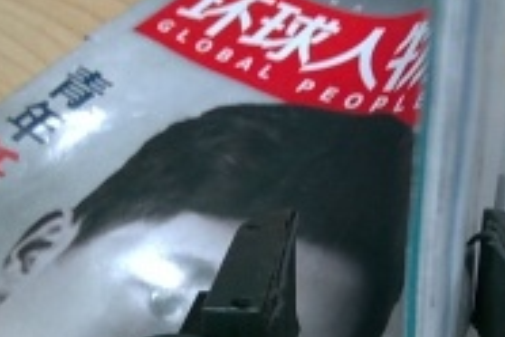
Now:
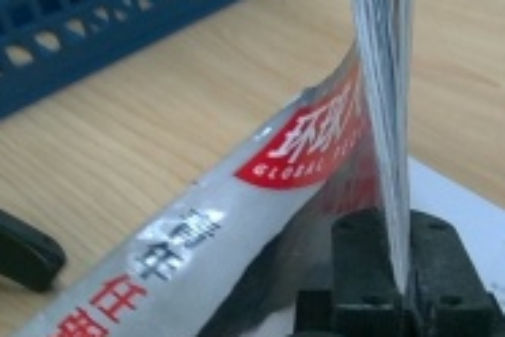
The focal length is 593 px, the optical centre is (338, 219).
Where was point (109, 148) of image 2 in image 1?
out of view
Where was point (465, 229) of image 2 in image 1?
hidden
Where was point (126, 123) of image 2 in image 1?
out of view
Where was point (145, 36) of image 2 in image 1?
out of view
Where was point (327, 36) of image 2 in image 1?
out of view
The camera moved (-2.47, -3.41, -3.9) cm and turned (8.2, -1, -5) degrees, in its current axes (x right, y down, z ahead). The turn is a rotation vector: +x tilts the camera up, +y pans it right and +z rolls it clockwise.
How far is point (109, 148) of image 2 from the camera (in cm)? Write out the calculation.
Same point in image 1: out of view, so can't triangulate
Depth by eye ~ 30.6 cm
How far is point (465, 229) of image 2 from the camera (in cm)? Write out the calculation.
Same point in image 1: hidden, so can't triangulate
Depth by eye ~ 26.2 cm
